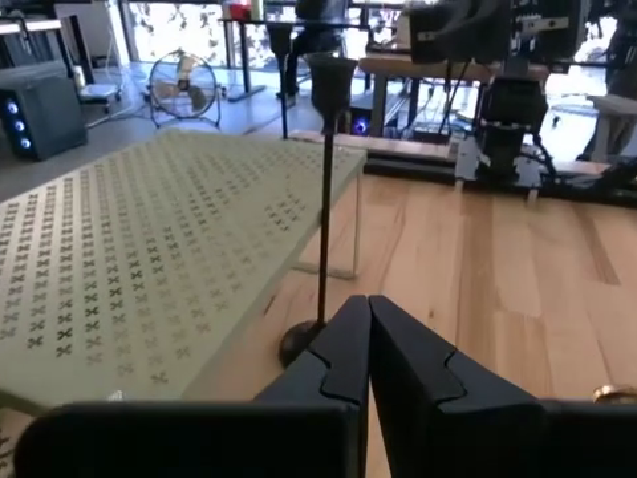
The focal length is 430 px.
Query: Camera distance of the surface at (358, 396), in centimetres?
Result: 6.1 centimetres
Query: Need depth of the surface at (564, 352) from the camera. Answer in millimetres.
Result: 368 millimetres
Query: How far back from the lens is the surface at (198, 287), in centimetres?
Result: 22.4 centimetres
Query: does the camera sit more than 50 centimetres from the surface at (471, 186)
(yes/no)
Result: Yes
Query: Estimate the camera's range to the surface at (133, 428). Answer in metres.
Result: 0.035 metres
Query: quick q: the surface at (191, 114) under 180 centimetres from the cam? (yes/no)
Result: No
